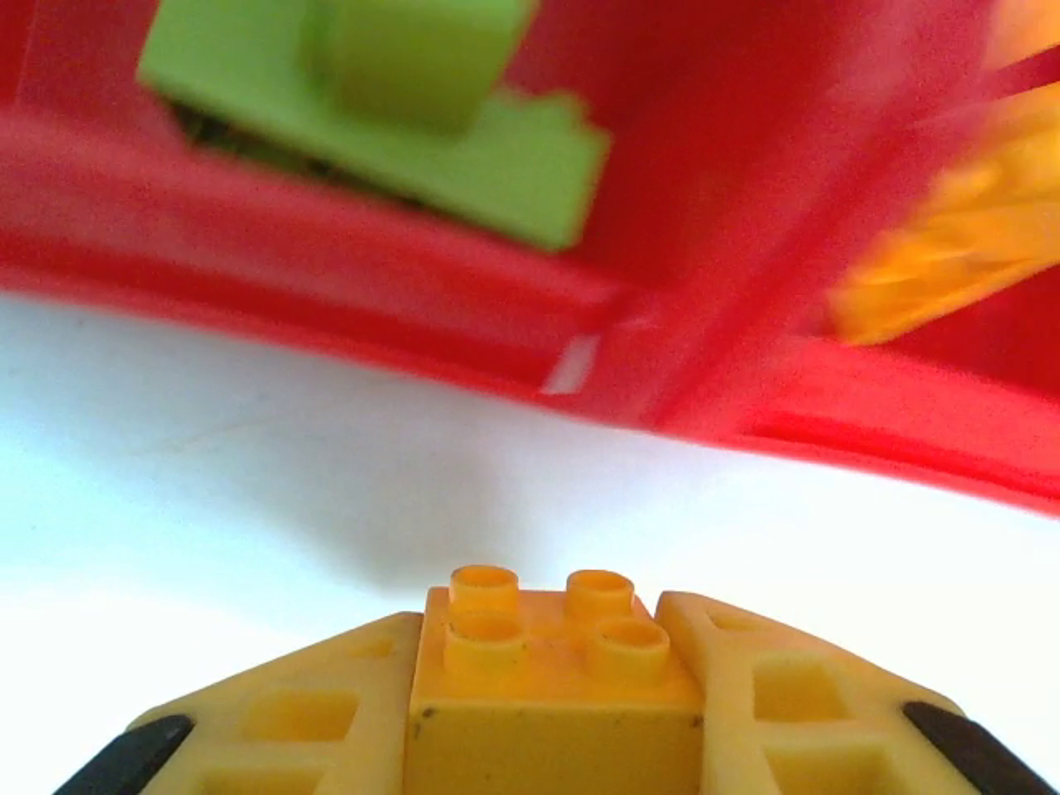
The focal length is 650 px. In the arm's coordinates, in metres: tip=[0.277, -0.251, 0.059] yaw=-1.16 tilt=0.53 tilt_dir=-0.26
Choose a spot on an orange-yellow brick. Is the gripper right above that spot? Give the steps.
Orange-yellow brick: at (555, 704)
Going straight down, the gripper lands at: (468, 558)
Gap right in the image ≈ -0.010 m, ignoring height (the point only appears right of the landing spot because of the viewpoint)
Gap up in the image ≈ 0.008 m, ignoring height (the point only appears below the landing spot because of the viewpoint)
Image right, in the arm's axes = (cos(yaw), sin(yaw)) = (cos(-1.16), sin(-1.16)) = (0.399, -0.917)
Image up, in the arm's axes = (-sin(yaw), cos(yaw)) = (0.917, 0.399)
Move = gap right × image right + gap up × image up = -0.010 × (0.399, -0.917) + 0.008 × (0.917, 0.399) = (0.003, 0.012) m
Target = tip + move = (0.277, -0.251) + (0.003, 0.012) = (0.280, -0.239) m
Distance to move = √(0.003² + 0.012²) = 0.012 m
Lined up (within 0.02 m)? 0.012 < 0.02, so yes
